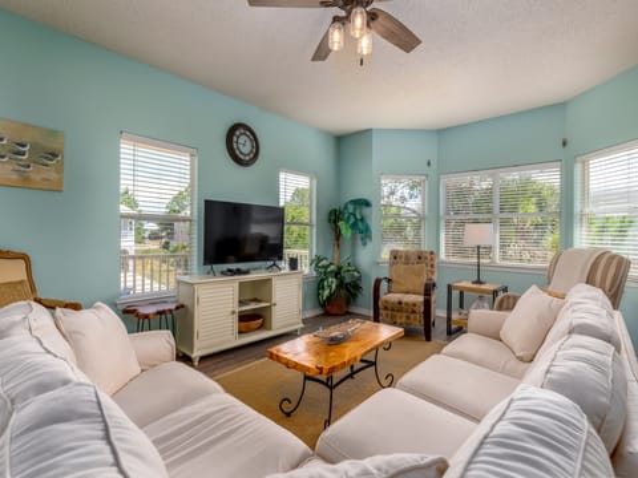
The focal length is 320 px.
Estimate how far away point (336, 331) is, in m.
2.398
